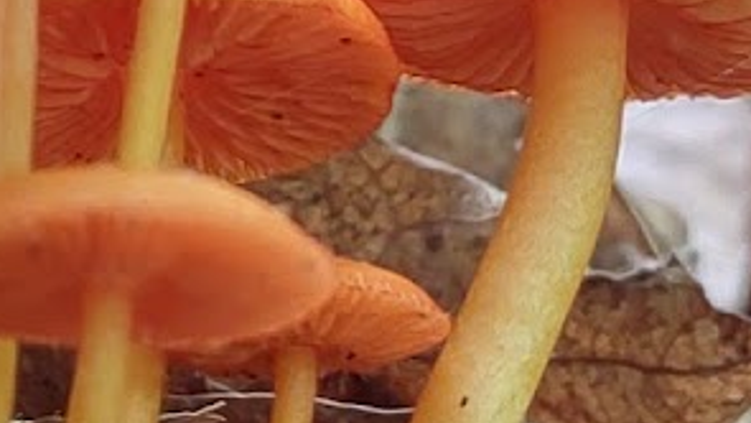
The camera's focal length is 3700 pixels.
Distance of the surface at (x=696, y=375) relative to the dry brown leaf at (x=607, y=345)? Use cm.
My estimate is 0.6 centimeters.
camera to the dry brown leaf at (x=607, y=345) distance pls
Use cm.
It's 20.9 centimeters away.
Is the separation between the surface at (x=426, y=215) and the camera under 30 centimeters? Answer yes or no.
yes
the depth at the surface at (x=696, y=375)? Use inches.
Approximately 8.1 inches.
